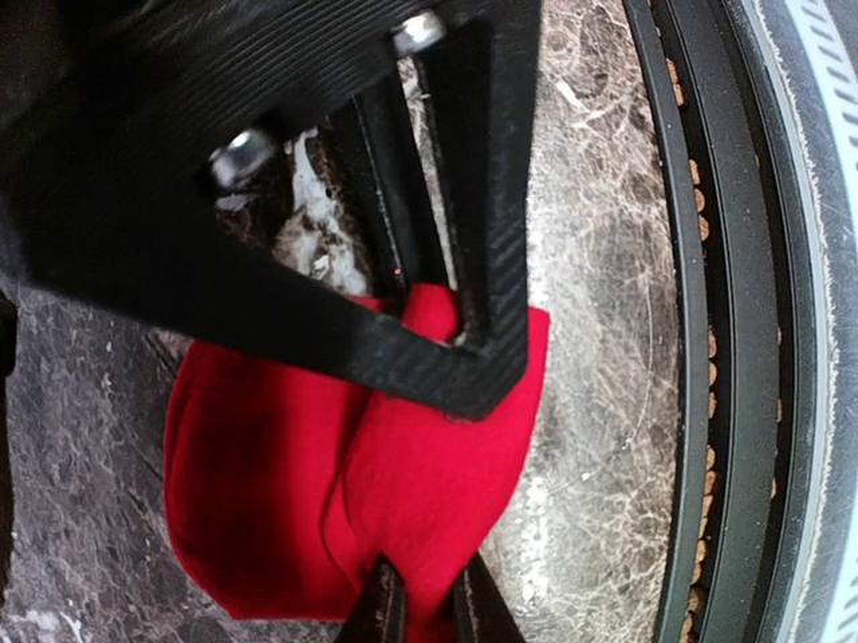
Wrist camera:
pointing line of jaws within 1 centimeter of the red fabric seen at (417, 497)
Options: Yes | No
No
